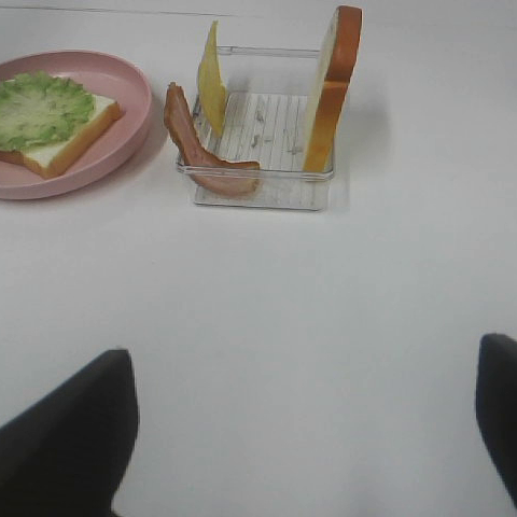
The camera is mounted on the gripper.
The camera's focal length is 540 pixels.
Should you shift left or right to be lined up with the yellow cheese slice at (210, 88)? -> left
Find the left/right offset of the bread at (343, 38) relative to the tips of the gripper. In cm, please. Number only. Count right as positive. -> 4.2
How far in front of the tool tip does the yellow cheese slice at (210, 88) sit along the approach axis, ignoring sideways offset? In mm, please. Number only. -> 441
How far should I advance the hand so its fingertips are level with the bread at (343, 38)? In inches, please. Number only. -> 13.8
